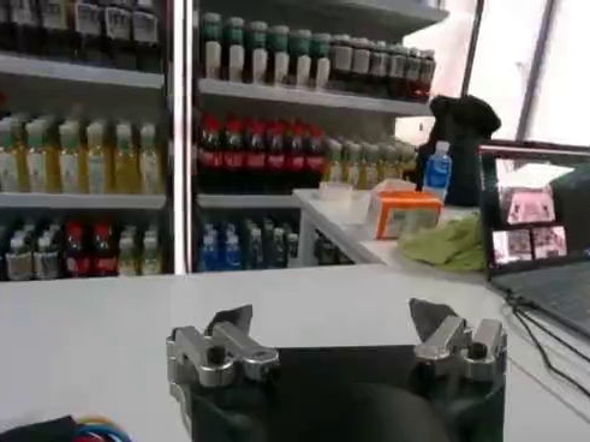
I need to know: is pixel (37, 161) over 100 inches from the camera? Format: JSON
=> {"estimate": false}
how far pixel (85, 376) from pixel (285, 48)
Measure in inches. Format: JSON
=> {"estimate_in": 46.6}
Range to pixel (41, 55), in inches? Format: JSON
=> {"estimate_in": 45.2}
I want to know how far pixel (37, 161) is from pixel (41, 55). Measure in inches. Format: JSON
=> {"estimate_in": 11.4}
